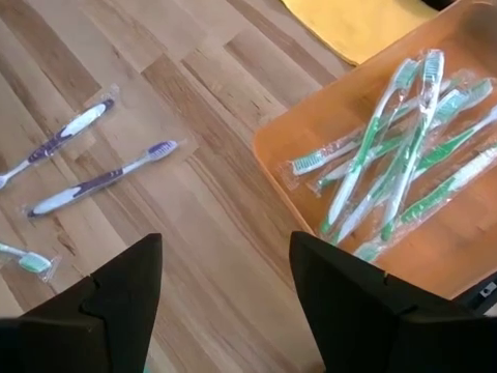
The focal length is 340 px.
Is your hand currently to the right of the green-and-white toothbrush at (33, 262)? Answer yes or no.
yes
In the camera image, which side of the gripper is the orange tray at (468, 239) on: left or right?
right
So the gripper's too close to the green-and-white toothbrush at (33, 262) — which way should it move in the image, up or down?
up
